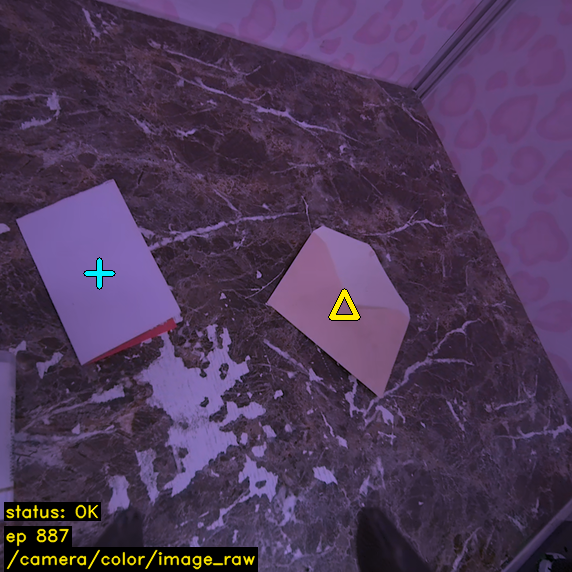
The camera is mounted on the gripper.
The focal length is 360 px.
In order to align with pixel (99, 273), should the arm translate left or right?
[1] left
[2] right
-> 1
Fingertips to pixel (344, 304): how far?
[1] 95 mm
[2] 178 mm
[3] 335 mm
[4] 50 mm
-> 3
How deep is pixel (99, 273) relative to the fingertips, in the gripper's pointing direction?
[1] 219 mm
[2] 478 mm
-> 1
